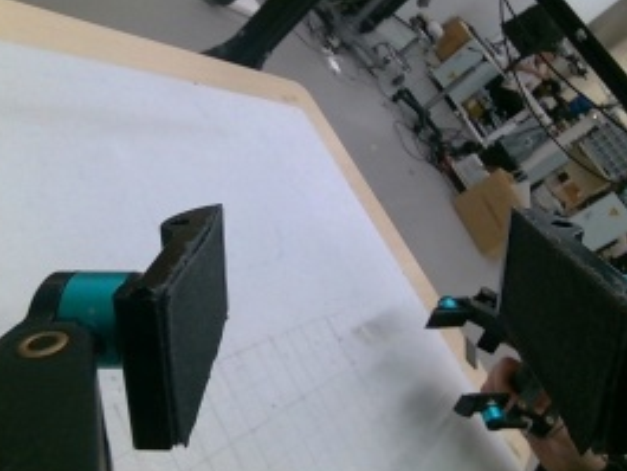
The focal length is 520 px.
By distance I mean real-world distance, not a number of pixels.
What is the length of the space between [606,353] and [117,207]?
325 millimetres

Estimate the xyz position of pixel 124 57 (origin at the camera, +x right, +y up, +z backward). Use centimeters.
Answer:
(-17.1, 16.1, -45.9)

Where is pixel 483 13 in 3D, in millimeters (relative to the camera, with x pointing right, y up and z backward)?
(1328, 1735, -3933)

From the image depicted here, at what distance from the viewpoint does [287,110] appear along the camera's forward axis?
24.98 inches

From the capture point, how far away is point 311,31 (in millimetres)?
3057

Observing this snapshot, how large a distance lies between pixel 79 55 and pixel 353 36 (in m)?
3.410

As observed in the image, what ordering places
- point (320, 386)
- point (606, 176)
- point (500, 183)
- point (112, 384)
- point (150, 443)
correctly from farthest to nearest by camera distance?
point (606, 176) > point (500, 183) > point (320, 386) > point (112, 384) > point (150, 443)

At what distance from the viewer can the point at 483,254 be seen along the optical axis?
120.99 inches

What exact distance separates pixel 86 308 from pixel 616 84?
118.4 cm

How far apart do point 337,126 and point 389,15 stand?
1.673 metres

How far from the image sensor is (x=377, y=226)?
25.91 inches

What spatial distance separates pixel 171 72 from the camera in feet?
1.666

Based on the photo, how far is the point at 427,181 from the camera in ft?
10.172

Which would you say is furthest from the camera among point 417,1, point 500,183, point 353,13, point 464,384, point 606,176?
point 606,176

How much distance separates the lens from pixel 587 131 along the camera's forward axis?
4.334 metres

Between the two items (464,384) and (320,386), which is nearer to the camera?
(320,386)

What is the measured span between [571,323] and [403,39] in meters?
4.281

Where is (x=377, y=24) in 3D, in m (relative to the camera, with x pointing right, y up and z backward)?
(0.477, 1.574, -3.782)

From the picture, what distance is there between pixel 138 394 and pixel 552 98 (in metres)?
4.808

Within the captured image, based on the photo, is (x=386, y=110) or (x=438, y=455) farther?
(x=386, y=110)

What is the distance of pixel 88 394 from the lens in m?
0.059

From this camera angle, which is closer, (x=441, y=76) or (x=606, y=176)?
(x=441, y=76)

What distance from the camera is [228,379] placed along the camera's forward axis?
0.333 meters
